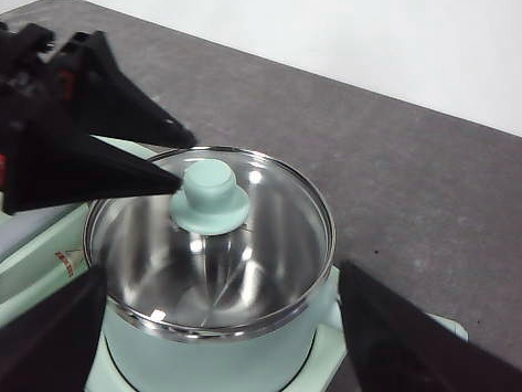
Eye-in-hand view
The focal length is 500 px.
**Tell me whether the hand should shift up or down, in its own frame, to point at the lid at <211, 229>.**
down

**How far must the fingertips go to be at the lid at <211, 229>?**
162 mm

